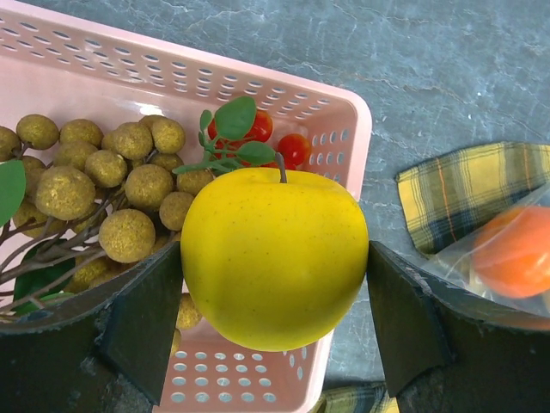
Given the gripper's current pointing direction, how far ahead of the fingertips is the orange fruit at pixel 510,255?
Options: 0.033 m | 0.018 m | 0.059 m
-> 0.059 m
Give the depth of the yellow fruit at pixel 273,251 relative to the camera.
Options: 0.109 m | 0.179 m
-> 0.109 m
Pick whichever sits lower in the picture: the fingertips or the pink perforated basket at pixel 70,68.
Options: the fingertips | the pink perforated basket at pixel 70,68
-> the fingertips
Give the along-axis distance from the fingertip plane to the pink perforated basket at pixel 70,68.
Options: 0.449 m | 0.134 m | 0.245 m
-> 0.134 m
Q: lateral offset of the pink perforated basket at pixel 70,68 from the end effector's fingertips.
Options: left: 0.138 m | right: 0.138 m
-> left: 0.138 m
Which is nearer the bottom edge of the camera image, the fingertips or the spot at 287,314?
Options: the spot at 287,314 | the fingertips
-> the spot at 287,314
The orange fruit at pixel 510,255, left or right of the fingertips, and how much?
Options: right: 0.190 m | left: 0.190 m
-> right: 0.190 m
